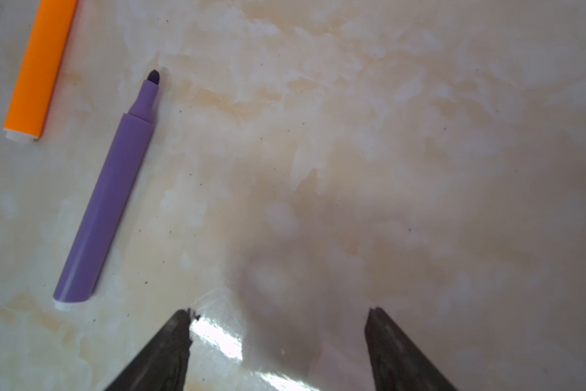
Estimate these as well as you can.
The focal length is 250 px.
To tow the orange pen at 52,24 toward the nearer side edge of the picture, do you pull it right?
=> no
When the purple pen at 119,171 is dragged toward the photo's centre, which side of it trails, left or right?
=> left
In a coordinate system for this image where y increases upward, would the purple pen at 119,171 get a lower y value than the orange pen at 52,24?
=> yes
